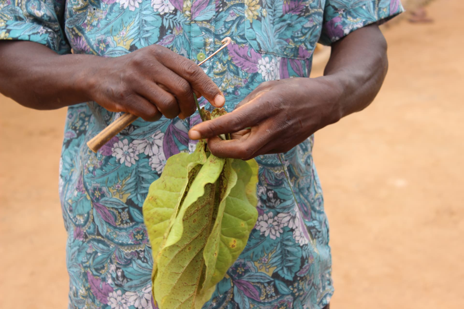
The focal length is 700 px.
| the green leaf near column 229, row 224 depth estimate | 92.3 centimeters |
